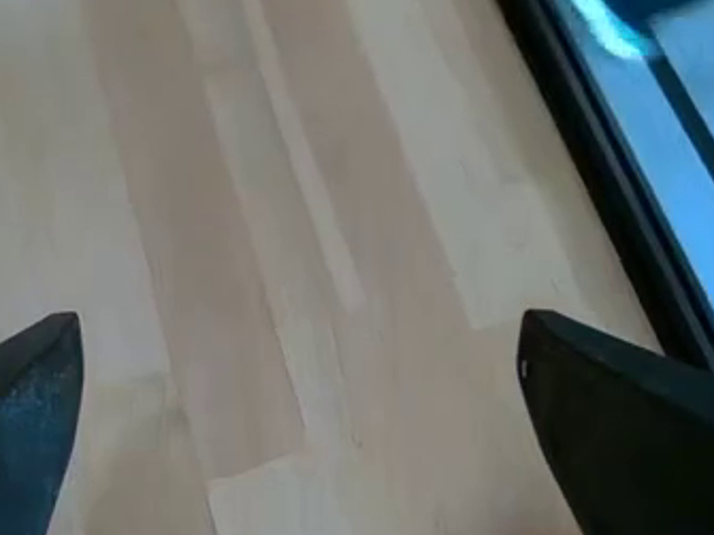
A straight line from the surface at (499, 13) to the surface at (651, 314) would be 18.7 centimeters long.
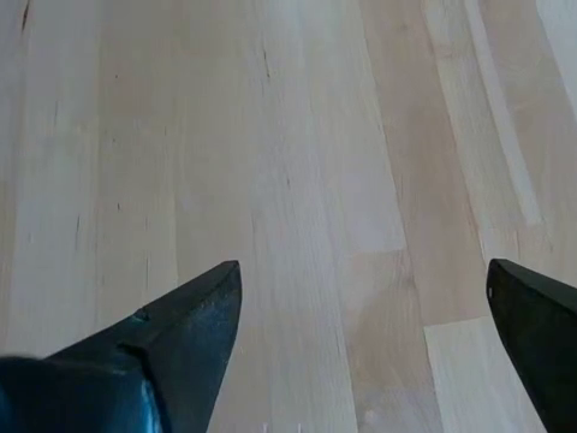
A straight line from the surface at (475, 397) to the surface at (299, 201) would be 15.3 centimeters long.
